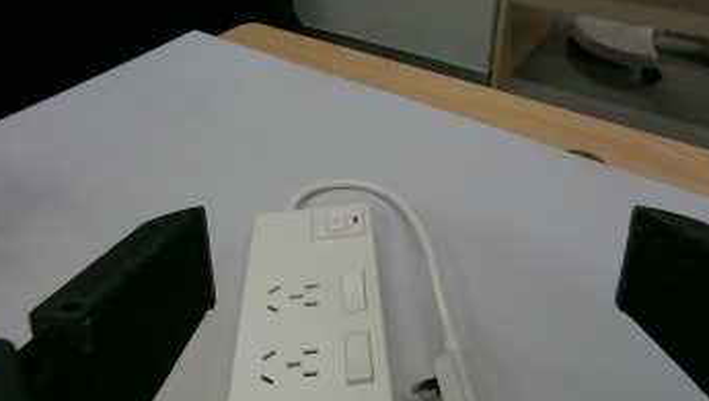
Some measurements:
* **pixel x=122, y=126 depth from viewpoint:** 484 millimetres.
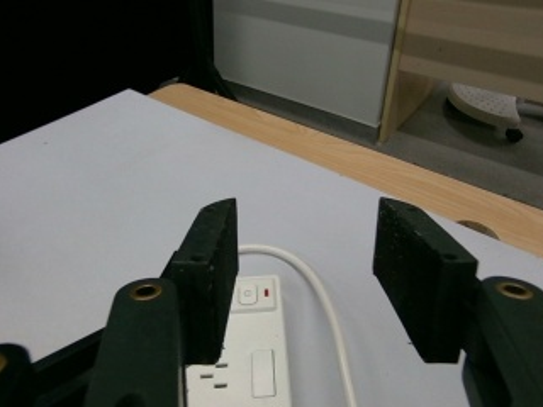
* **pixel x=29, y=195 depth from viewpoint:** 412 millimetres.
